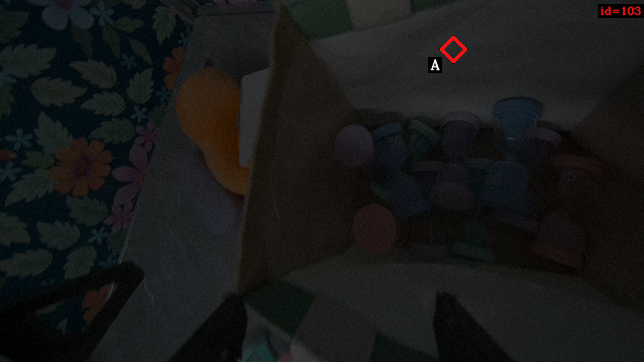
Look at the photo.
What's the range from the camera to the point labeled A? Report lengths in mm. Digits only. 203
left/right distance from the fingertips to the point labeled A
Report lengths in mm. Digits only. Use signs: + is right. +91
